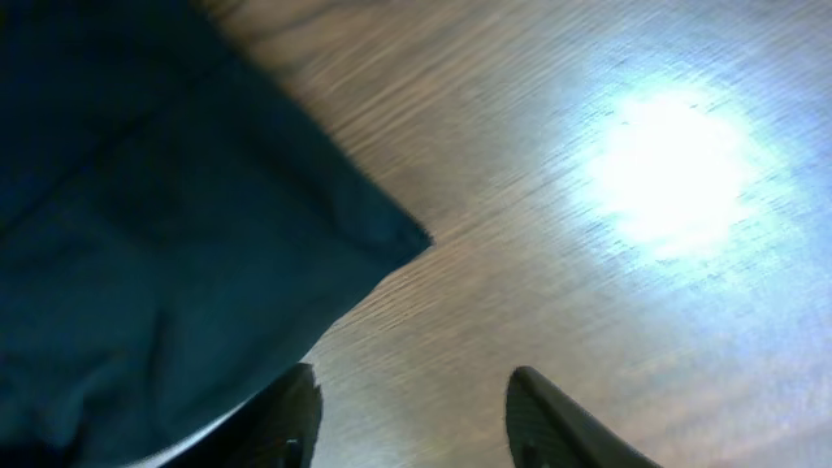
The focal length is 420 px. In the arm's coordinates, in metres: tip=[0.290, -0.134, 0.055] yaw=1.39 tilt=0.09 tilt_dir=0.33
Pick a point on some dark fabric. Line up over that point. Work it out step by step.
Dark fabric: at (200, 234)
Where the gripper would land: (405, 241)
Error right in the image ≈ -0.072 m
Error up in the image ≈ 0.004 m
Image right, in the arm's axes = (cos(yaw), sin(yaw)) = (cos(1.39), sin(1.39)) = (0.180, 0.984)
Image up, in the arm's axes = (-sin(yaw), cos(yaw)) = (-0.984, 0.180)
Move = error right · image right + error up · image up = -0.072 · (0.180, 0.984) + 0.004 · (-0.984, 0.180) = (-0.017, -0.070) m
New position = tip + move = (0.290, -0.134) + (-0.017, -0.070) = (0.273, -0.204) m
Length of the move = √((-0.017)² + (-0.070)²) = 0.072 m
Already lined up (within 0.02 m)? 0.072 ≥ 0.02, so no
